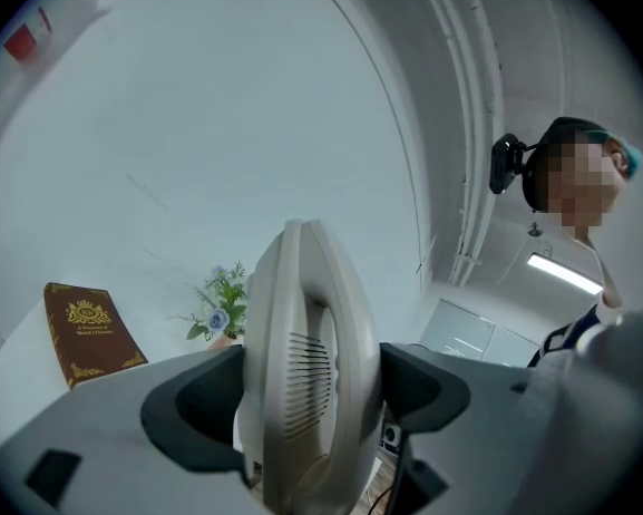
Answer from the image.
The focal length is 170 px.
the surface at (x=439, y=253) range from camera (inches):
110
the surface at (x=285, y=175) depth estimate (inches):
19
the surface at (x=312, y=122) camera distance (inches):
19
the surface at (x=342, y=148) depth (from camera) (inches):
24
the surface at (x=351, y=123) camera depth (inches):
23
